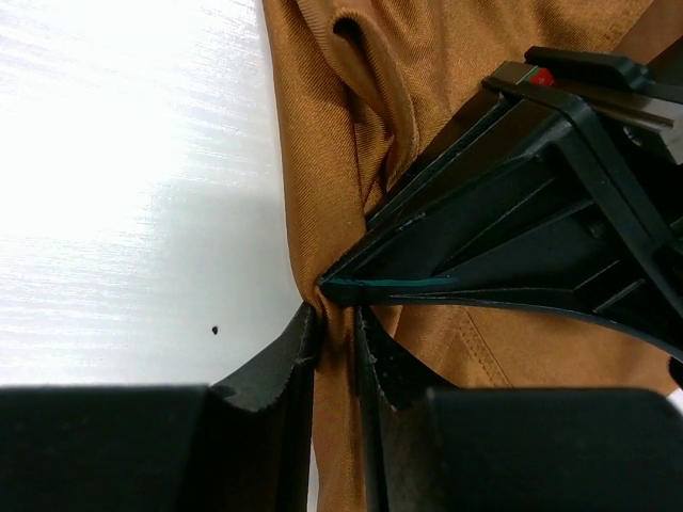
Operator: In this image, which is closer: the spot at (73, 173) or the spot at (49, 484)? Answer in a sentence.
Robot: That would be the spot at (49, 484).
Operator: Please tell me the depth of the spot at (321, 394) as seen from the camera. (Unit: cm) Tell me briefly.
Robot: Roughly 14.6 centimeters from the viewpoint.
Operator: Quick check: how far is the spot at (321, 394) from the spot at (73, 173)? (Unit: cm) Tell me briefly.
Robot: roughly 10.4 centimeters
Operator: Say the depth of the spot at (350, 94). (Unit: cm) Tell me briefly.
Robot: Around 13.4 centimeters.
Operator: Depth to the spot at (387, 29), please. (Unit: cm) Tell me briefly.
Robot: Depth: 13.3 centimeters.
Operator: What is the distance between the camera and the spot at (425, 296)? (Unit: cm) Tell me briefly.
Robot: Approximately 13.3 centimeters.
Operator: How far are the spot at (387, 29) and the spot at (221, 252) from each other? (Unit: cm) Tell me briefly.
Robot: Around 9.0 centimeters, point to point.
